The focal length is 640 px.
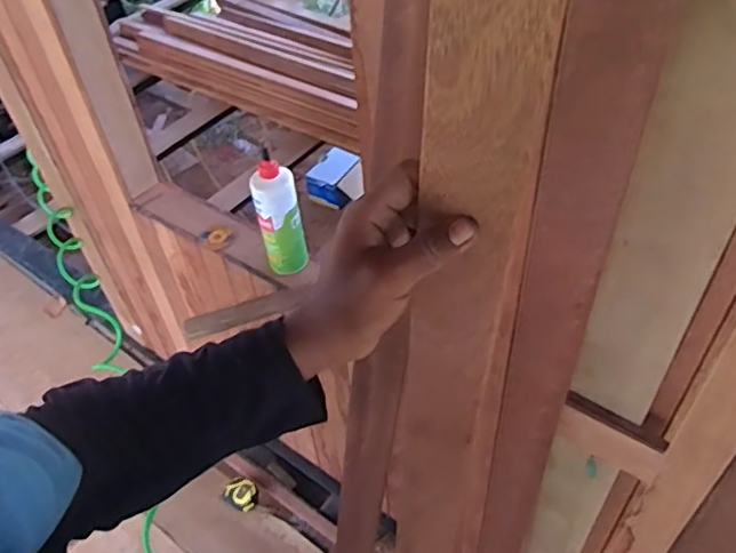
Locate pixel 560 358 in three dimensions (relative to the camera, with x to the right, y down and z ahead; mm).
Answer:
(192, 81, 636)

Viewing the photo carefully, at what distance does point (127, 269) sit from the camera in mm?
1472

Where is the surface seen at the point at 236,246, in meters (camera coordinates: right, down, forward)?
(-0.236, -0.054, 1.142)

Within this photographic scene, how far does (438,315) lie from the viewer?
1.514 feet

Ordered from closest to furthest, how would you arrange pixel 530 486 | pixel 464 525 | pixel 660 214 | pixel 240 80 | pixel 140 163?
pixel 660 214, pixel 530 486, pixel 464 525, pixel 140 163, pixel 240 80

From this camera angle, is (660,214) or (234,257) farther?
(234,257)

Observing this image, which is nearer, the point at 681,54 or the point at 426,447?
the point at 681,54

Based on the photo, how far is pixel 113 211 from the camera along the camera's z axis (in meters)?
1.339

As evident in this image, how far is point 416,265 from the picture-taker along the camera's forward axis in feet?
1.262

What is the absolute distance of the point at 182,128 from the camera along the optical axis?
8.818 ft

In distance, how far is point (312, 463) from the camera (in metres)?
1.570

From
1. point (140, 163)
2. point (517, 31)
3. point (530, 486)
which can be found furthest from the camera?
point (140, 163)

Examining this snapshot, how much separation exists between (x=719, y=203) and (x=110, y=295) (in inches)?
58.01

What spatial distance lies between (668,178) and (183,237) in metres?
0.906

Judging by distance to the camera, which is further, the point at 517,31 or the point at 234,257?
the point at 234,257

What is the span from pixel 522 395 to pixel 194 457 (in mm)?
396

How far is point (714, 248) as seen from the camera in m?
0.493

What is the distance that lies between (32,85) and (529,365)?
102.8cm

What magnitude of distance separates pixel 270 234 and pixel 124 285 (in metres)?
0.674

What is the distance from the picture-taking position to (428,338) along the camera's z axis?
48.5cm

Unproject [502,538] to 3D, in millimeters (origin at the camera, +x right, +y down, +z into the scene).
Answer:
(215, 421, 1026)

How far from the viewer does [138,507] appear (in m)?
0.457

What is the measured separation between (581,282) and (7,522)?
44.7 cm
